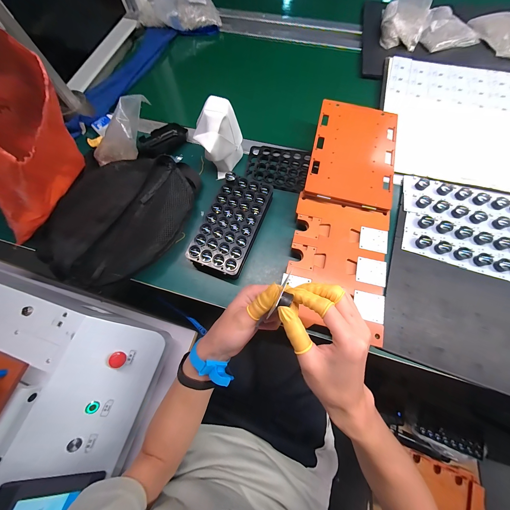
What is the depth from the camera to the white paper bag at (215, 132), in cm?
43.6
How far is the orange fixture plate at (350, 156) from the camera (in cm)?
42.6
